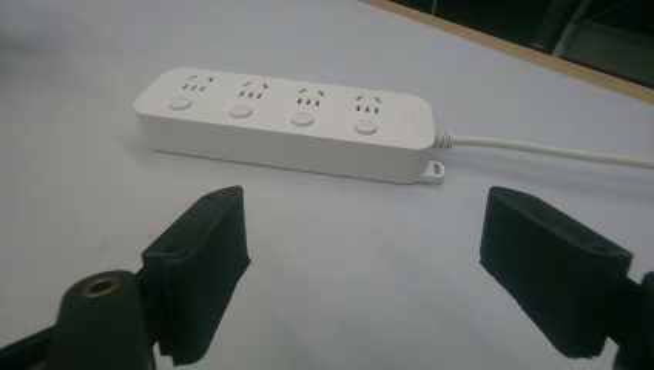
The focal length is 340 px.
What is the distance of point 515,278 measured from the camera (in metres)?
0.085

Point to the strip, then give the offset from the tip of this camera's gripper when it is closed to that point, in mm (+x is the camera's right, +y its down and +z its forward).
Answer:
(286,122), offset (-35, -47, 105)

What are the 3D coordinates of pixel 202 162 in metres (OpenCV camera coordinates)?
(-0.086, -0.015, 0.232)

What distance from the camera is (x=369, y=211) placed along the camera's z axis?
21.0 cm

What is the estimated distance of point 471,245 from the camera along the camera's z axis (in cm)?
19.7

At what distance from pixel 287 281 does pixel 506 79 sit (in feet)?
1.056

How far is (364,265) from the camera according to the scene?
7.18 inches

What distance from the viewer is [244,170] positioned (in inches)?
9.04

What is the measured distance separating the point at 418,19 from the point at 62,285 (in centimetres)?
49.1

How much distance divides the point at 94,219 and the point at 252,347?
0.121m

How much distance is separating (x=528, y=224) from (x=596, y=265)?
0.017 metres

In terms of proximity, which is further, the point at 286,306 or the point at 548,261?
the point at 286,306

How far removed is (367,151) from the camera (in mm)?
213

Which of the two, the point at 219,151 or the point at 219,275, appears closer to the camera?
the point at 219,275

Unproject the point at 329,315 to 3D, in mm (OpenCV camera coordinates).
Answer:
(1, 63, 162)

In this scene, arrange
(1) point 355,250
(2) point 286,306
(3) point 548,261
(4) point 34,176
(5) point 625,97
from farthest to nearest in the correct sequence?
(5) point 625,97
(4) point 34,176
(1) point 355,250
(2) point 286,306
(3) point 548,261

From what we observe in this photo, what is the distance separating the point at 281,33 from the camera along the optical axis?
40.1 centimetres

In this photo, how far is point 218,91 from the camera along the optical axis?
24.0 cm
